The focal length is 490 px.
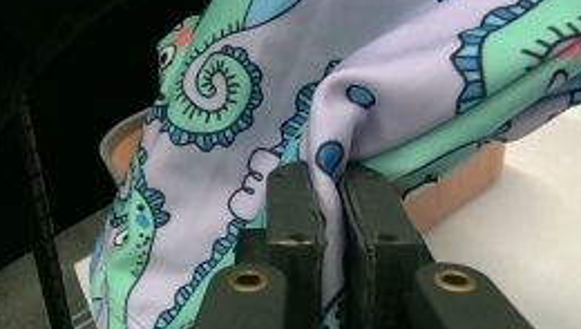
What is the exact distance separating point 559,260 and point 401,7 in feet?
0.756

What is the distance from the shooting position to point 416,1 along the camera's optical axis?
0.137 meters

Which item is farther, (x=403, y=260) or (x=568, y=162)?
(x=568, y=162)

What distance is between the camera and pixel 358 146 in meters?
0.108

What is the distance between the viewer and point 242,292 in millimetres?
69

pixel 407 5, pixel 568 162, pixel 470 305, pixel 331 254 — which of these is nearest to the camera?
pixel 470 305

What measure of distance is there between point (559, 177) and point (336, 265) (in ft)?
1.043

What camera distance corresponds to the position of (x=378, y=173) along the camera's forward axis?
10.1cm

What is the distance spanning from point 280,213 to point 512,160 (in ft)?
1.103

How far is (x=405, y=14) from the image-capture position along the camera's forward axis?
0.135m

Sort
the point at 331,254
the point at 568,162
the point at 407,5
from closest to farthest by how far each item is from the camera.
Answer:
the point at 331,254
the point at 407,5
the point at 568,162

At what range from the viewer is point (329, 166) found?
0.322 feet

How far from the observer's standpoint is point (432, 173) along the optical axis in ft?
0.379

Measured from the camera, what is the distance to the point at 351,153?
110mm

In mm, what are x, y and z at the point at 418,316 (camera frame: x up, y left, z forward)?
(-22, -18, 70)

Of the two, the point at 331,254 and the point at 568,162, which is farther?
the point at 568,162

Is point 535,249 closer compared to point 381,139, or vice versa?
point 381,139

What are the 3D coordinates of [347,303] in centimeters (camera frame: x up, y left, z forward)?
(-2.6, -1.1, 9.0)

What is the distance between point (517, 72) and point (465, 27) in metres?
0.014

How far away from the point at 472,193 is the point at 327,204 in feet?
0.922

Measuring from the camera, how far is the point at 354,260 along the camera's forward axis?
85 millimetres

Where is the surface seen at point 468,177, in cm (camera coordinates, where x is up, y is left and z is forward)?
(-0.9, -12.1, 33.2)

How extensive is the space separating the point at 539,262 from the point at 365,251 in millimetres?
263
